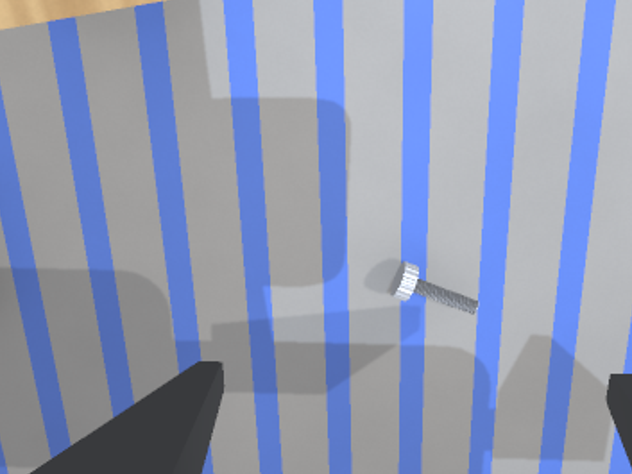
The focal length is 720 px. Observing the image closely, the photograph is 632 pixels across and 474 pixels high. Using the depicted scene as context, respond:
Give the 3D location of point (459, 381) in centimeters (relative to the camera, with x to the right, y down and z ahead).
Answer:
(4.0, 4.0, 20.2)

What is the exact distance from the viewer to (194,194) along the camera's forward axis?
18.2 centimetres

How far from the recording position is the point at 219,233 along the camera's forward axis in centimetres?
18.7

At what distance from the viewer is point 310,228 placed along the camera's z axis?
0.184m

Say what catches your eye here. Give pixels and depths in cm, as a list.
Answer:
- bolt [427,290]: 18.3 cm

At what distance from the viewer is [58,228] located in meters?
0.189

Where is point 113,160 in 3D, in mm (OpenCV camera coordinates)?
(-50, -19, 180)

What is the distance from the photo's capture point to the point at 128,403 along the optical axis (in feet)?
0.693

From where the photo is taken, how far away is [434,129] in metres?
0.171

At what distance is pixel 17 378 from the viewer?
21.0 centimetres

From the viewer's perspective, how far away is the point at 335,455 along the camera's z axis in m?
0.215
